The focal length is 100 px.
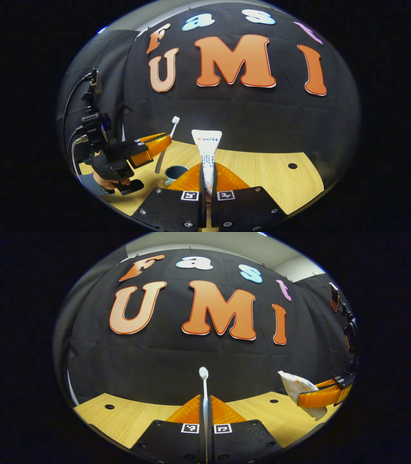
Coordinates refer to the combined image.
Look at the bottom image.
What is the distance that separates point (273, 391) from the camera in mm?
574

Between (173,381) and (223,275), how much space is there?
731 mm

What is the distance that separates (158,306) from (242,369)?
0.539 m

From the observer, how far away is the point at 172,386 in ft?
1.395

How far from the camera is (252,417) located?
0.332 meters

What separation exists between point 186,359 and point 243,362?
291mm

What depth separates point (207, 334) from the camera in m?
0.450

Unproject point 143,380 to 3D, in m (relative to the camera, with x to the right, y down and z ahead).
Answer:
(-0.283, 0.151, 0.394)

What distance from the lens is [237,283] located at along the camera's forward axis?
48.0 centimetres

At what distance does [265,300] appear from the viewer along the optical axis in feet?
1.722

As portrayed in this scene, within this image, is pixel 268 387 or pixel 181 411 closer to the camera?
pixel 181 411

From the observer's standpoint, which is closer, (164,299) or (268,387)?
(164,299)

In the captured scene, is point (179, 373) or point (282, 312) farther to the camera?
point (282, 312)

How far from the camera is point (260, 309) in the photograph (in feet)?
1.672

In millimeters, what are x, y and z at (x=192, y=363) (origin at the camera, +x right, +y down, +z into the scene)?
(-59, 60, 440)

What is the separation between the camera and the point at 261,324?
20.25 inches

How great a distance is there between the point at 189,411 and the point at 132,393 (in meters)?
0.486
